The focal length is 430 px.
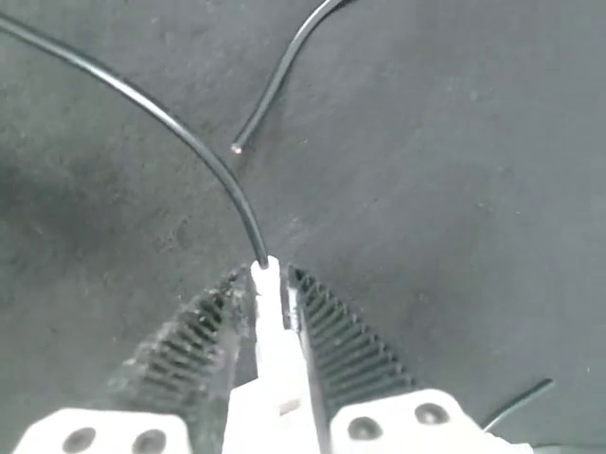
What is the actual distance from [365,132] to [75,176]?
12.9 cm

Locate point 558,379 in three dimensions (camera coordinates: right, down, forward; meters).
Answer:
(0.157, 0.096, 0.259)

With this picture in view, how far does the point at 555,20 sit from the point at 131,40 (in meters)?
0.216

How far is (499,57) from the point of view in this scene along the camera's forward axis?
22.3cm

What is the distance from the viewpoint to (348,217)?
0.210 metres

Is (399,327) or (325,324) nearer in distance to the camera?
(325,324)

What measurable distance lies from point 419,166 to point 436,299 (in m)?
0.071

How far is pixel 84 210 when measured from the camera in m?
0.176

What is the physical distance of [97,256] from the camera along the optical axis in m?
0.179

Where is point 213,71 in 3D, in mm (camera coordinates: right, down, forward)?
(-36, -64, 185)

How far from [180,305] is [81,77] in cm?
10.2

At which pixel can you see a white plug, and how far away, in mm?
(276, 359), 129 mm

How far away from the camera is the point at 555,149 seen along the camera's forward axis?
0.786 feet

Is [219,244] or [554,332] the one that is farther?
[554,332]

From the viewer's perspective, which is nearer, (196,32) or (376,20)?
(196,32)

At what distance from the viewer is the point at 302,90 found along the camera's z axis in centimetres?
19.6

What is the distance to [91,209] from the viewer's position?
0.177 metres

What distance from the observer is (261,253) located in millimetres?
134
